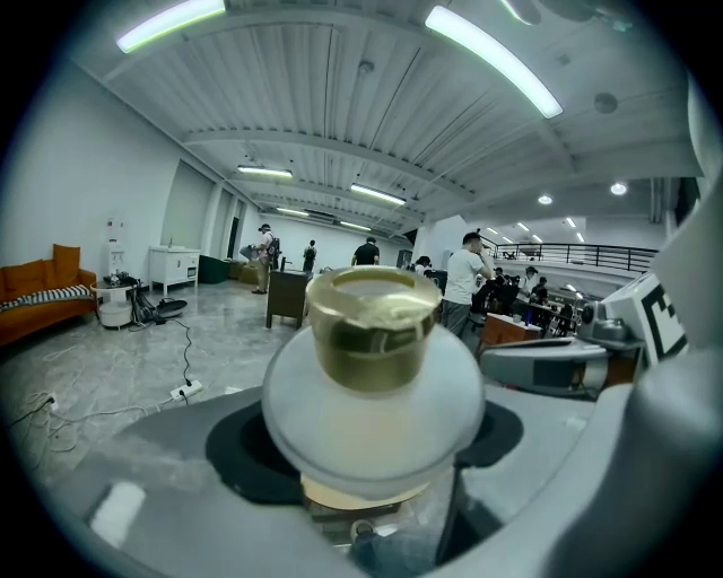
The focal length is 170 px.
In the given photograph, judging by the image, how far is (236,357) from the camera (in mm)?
1260

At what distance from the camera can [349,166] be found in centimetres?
269.5

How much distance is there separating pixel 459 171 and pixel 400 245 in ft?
10.588

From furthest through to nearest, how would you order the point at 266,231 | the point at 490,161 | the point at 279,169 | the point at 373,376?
the point at 266,231 → the point at 279,169 → the point at 490,161 → the point at 373,376

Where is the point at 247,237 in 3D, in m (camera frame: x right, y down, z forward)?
(-3.966, -1.872, 4.948)

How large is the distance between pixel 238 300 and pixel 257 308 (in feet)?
1.739

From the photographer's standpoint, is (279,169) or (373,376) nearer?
(373,376)

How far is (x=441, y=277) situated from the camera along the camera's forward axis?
12.366 feet

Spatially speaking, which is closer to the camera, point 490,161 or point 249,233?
point 490,161

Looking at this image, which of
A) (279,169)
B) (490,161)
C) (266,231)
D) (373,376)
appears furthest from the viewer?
(266,231)

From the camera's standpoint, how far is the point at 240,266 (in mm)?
4082

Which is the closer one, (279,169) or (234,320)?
(234,320)

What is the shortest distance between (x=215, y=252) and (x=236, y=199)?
1737mm

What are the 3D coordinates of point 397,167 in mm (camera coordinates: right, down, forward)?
(479, -1905, 2224)

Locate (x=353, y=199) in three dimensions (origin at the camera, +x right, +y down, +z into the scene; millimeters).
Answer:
(-301, -2272, 3813)

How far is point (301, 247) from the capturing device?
5266 millimetres

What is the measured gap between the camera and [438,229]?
14.402 feet

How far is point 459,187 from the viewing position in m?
2.460

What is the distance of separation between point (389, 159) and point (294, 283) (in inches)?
89.34

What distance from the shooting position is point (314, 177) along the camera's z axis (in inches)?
130.44

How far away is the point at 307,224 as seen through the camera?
16.787 feet

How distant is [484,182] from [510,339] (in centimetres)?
240.2

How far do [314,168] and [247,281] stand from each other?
3.329 meters
